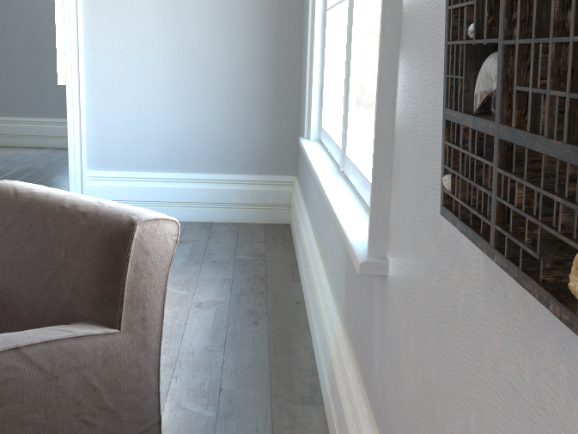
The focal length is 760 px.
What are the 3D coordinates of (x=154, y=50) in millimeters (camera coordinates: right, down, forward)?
(-951, -1175, 5410)

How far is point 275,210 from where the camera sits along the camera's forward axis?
5644mm

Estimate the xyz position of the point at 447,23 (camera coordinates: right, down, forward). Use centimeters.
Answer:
(20, -24, 97)

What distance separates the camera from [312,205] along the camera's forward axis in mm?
4100

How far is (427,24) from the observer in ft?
4.60

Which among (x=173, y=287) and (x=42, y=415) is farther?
(x=173, y=287)

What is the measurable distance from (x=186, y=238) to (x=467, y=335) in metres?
4.14

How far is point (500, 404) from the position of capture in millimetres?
934

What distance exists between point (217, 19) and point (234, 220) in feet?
4.73

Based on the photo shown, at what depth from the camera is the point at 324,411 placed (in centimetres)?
269

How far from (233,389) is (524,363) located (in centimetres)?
210

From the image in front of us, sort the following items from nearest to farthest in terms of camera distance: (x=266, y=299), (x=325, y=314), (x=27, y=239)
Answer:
(x=27, y=239), (x=325, y=314), (x=266, y=299)

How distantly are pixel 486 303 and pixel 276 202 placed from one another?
4645 millimetres

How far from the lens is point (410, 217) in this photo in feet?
4.95

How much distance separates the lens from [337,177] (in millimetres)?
2924

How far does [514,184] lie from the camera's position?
0.74m

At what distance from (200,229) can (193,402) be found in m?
2.73

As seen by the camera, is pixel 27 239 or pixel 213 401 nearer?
pixel 27 239

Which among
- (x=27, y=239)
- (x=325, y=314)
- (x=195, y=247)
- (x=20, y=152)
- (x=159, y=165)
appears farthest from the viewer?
(x=20, y=152)

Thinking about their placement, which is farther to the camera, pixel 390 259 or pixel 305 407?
pixel 305 407

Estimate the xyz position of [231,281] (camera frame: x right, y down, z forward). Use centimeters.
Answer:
(-32, 36, 419)

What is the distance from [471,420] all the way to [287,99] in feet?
15.1

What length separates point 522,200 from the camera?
719 millimetres
